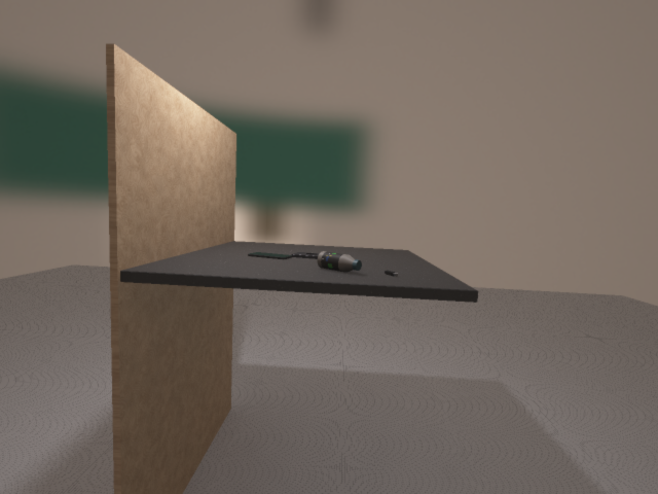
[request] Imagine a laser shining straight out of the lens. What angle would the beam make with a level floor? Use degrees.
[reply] 6
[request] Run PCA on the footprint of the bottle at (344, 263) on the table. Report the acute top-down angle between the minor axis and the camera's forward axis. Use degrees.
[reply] 39
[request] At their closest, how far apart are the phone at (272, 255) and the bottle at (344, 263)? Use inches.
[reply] 7.5
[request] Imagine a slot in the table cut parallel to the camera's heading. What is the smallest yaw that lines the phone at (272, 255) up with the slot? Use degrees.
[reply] 72
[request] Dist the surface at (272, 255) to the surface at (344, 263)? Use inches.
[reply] 13.7
